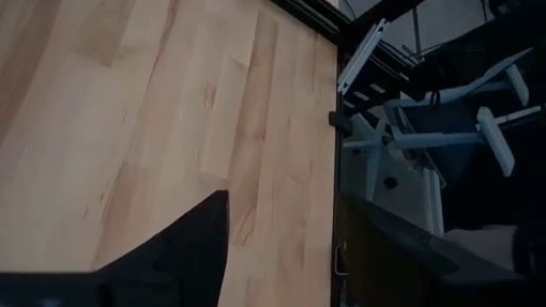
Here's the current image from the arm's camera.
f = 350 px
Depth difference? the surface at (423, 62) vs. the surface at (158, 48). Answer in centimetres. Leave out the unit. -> 38.2
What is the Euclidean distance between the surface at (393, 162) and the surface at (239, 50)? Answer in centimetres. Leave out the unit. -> 195.4
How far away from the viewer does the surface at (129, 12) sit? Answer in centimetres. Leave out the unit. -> 43.7
